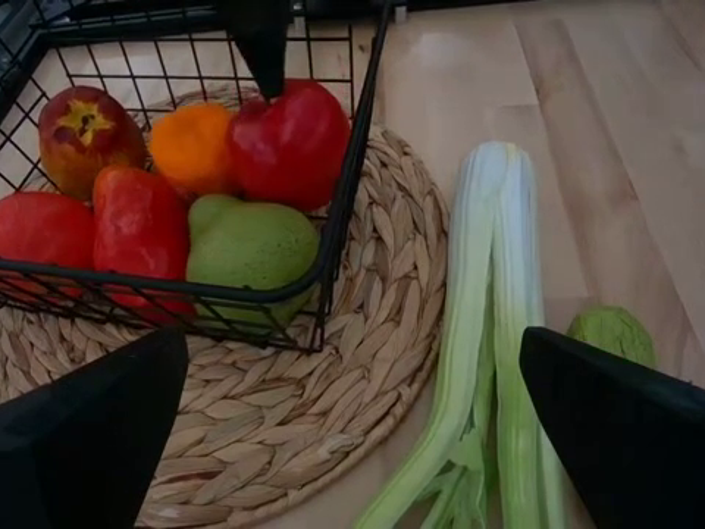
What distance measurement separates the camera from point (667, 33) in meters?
0.46

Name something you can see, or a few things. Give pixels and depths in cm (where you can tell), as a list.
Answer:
- basket (347, 162)
- leek (492, 279): 28.2 cm

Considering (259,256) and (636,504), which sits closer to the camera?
(636,504)

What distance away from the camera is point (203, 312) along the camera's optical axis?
268 millimetres

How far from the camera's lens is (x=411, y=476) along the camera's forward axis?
0.752 ft

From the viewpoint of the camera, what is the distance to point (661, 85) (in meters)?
0.42

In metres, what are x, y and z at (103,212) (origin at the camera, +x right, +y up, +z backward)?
(-0.153, 0.032, -0.281)

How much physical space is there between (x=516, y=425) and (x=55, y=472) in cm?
22.1

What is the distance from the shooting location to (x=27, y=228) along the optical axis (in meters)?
0.27

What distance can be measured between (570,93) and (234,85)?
0.31m

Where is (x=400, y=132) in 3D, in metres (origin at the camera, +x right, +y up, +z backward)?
(0.040, 0.111, -0.408)

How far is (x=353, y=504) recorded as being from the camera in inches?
9.72

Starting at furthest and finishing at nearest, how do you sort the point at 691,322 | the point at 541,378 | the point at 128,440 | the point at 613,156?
1. the point at 613,156
2. the point at 691,322
3. the point at 541,378
4. the point at 128,440

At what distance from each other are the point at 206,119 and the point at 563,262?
26.0cm

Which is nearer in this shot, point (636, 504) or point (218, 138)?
point (636, 504)

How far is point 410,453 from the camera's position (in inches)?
9.48

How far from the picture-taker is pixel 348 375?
0.925 feet

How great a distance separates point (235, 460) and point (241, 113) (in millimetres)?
208
